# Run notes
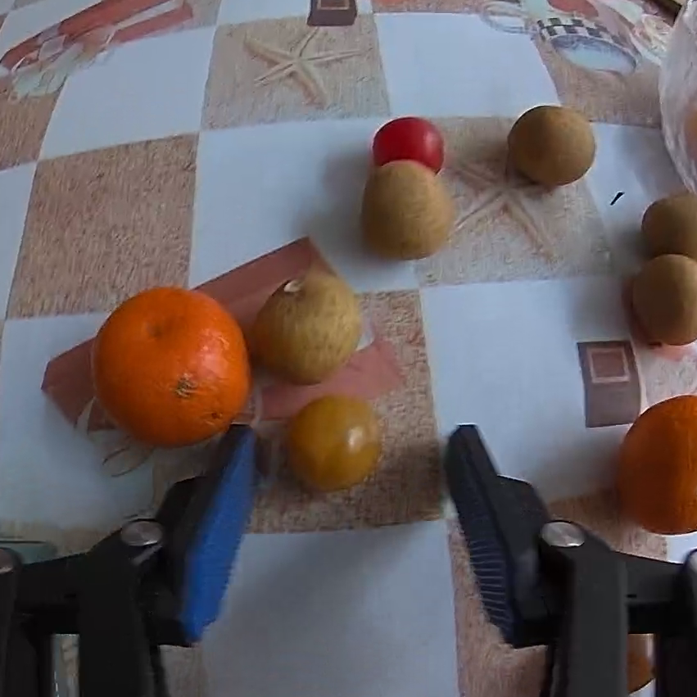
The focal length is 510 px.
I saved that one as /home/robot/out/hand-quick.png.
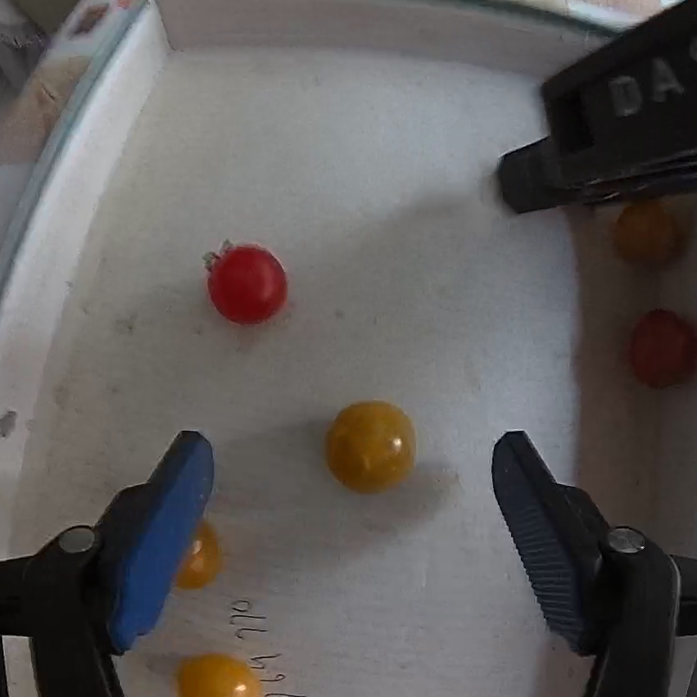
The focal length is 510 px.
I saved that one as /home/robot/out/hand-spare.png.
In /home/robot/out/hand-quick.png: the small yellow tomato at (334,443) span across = 2 centimetres
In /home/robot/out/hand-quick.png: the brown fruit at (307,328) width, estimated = 3 centimetres
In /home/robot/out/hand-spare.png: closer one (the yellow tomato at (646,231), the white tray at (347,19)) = the yellow tomato
